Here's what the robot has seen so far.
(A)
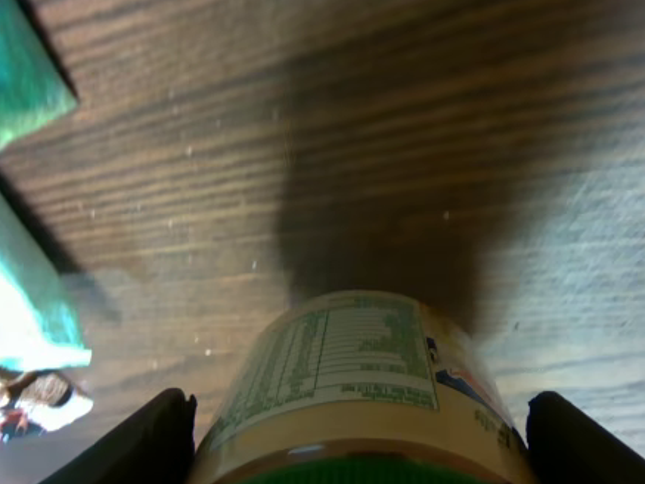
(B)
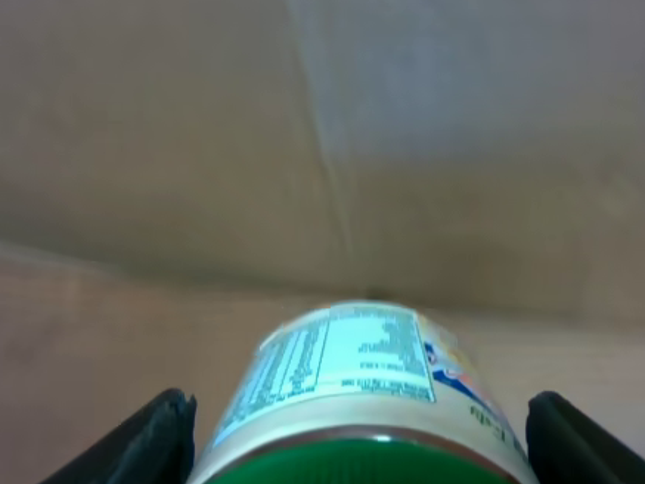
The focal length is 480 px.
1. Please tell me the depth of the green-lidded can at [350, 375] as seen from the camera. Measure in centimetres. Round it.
8
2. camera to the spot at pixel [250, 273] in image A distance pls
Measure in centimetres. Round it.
15
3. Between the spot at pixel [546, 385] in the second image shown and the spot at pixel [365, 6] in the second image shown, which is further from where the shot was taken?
spot at pixel [546, 385] in the second image shown
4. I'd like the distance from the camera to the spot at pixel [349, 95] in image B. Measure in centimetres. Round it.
22
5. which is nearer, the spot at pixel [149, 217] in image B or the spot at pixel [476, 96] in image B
spot at pixel [476, 96] in image B
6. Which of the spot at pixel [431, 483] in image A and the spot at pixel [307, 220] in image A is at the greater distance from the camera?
spot at pixel [307, 220] in image A
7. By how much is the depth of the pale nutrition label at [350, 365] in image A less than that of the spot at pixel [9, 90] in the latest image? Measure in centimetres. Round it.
22
